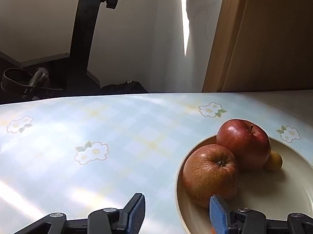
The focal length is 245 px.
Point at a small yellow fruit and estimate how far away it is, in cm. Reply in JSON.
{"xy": [273, 161], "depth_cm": 30.2}
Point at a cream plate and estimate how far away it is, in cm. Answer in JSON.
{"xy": [295, 198], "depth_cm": 28.6}
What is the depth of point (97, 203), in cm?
25.6
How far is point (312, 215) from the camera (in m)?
0.26
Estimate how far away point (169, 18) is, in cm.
74.0
